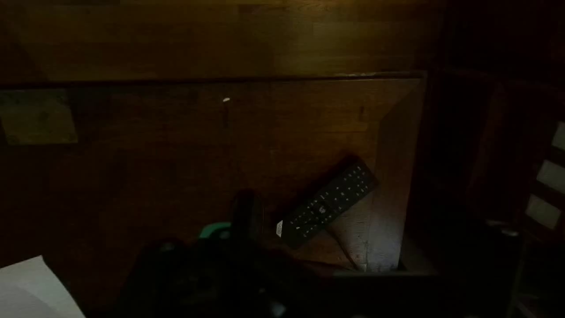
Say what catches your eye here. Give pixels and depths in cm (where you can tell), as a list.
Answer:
- cable [342,247]
- black remote [331,200]: 45.8 cm

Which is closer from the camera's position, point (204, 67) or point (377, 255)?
point (204, 67)

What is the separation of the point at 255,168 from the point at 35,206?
294 millimetres

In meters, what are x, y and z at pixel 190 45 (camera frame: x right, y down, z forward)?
(-0.110, -0.134, 0.377)

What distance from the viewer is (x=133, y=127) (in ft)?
1.32

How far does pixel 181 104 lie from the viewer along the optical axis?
0.40m

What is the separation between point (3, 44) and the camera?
0.35m

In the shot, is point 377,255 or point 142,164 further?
point 377,255

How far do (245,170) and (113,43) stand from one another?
8.54 inches

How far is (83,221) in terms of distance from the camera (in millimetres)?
447

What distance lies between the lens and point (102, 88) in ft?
1.25

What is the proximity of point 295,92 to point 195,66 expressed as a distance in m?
0.13

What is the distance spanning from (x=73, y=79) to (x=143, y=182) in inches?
5.81

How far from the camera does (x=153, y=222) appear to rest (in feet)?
1.51

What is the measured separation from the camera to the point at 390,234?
52.5 cm

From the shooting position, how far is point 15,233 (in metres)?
0.44

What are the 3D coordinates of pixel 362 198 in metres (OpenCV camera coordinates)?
(0.112, 0.054, 0.465)

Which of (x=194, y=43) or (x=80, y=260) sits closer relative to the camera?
(x=194, y=43)
